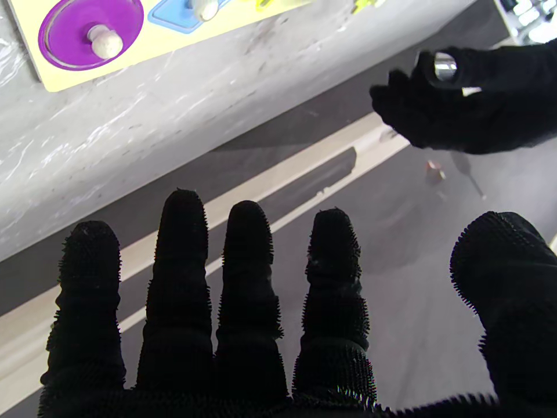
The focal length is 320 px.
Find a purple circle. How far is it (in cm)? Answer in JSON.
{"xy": [75, 48], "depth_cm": 14.5}
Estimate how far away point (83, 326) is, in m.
0.090
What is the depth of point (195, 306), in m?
0.100
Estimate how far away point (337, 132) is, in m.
0.629
